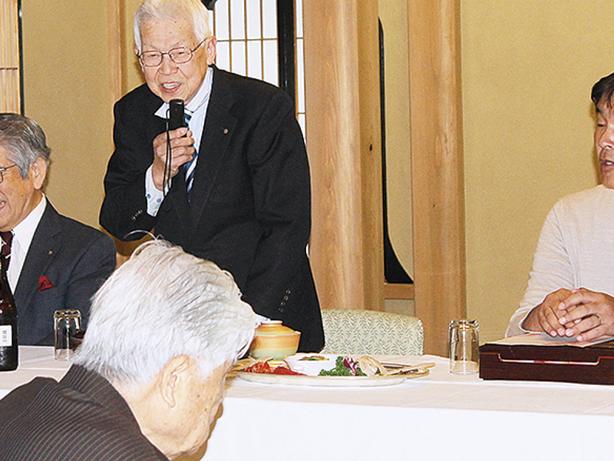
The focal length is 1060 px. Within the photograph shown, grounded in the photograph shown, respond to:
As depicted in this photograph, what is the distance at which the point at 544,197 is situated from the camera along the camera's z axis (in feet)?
17.7

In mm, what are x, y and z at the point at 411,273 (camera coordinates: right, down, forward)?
(565, 234, 5760)

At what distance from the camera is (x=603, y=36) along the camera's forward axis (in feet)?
17.0

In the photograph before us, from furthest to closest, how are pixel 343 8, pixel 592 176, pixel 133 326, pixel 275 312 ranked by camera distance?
pixel 592 176 > pixel 343 8 > pixel 275 312 > pixel 133 326

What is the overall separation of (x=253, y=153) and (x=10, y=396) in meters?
1.53

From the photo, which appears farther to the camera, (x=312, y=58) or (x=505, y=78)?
(x=505, y=78)

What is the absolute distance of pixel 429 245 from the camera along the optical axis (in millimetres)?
5302

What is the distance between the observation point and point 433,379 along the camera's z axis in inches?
86.0

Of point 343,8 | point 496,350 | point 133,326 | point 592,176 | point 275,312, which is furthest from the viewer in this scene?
point 592,176

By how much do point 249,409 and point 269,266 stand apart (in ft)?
2.76

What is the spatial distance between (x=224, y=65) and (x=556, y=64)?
2000mm

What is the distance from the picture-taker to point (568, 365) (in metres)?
2.09

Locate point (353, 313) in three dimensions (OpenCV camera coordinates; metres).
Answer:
(0.13, 0.24, 3.06)

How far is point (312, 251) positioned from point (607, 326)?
2.00 metres

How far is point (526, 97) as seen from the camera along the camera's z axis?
5.38 metres

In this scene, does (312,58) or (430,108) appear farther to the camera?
(430,108)

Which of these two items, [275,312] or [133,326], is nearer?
[133,326]

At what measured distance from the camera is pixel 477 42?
5.44 metres

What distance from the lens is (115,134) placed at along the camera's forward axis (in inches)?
120

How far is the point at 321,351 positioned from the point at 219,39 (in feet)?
11.7

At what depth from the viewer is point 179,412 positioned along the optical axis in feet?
4.67

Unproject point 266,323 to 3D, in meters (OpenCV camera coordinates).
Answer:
(-0.09, 0.21, 2.45)

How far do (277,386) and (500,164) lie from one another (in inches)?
140
